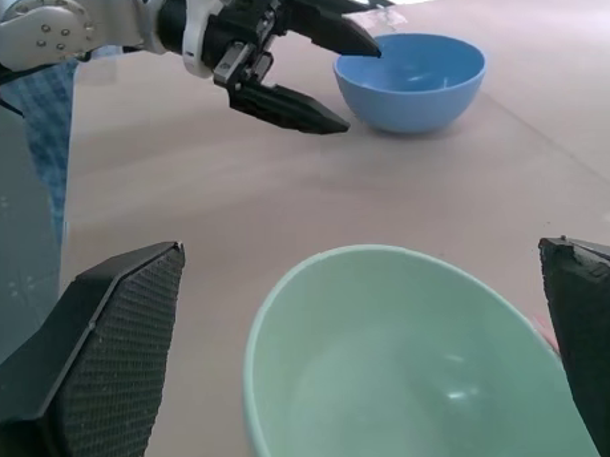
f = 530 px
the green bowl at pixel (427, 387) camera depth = 231 millimetres
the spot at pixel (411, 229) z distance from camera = 357 millimetres
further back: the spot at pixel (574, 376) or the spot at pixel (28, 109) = the spot at pixel (28, 109)
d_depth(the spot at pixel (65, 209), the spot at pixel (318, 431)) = 181 millimetres
